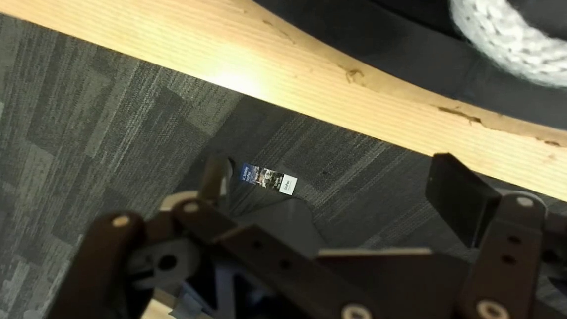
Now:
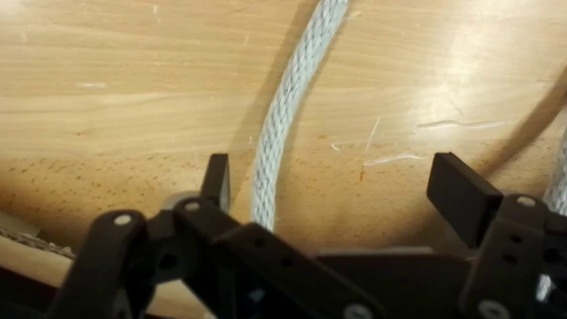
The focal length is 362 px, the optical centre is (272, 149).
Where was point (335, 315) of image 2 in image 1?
on the gripper
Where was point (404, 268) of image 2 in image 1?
on the gripper
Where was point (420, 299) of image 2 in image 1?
on the gripper
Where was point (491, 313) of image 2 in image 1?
on the gripper
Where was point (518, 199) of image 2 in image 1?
on the gripper
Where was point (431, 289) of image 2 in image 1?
on the gripper
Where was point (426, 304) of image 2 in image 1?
on the gripper
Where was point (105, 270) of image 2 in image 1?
on the gripper
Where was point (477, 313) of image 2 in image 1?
on the gripper
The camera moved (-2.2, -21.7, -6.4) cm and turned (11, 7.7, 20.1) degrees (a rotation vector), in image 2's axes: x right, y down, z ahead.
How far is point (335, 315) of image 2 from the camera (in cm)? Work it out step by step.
Same point in image 1: it moves with the camera, so can't triangulate
Depth ~ 6.8 cm
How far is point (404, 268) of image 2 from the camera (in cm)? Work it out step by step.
Same point in image 1: it moves with the camera, so can't triangulate
Depth ~ 9.0 cm
